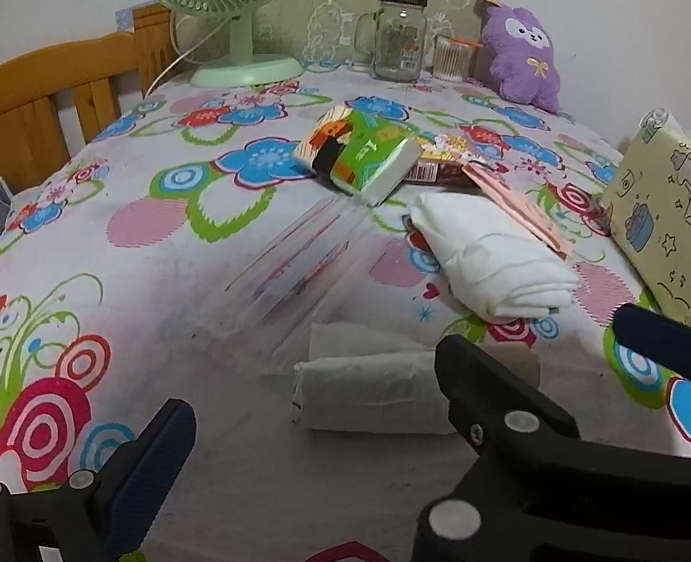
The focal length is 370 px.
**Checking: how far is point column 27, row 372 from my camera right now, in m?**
~0.119 m.

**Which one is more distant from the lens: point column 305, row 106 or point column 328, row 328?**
Point column 305, row 106.

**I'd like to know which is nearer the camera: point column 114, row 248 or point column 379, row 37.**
Point column 114, row 248.

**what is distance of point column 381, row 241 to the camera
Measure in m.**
~0.198 m.

